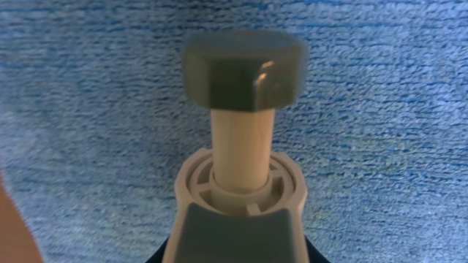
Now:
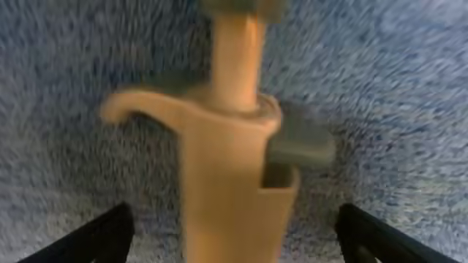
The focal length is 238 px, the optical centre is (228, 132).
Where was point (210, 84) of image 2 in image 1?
moved
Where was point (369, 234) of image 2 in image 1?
on the gripper
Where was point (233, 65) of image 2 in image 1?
moved
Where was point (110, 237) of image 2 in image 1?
on the gripper
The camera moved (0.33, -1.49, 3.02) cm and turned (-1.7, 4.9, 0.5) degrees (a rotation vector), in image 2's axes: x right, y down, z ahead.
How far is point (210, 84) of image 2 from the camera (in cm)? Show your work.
In image 1: it moved, so can't triangulate
Depth by eye ≈ 6.4 cm
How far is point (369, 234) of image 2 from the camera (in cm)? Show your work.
In image 1: it moves with the camera, so can't triangulate
Depth by eye ≈ 6.9 cm
